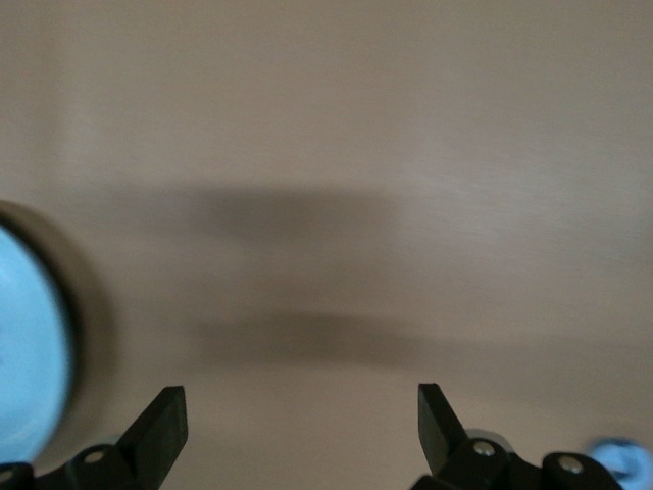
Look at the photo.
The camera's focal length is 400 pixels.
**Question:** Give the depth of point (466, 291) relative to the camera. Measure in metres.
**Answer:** 0.233

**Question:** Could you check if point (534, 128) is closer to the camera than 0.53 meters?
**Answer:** yes

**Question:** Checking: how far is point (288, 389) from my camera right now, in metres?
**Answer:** 0.252

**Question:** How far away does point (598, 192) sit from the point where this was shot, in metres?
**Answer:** 0.220

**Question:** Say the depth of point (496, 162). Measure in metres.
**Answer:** 0.225

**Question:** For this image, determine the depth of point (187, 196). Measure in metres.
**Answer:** 0.248

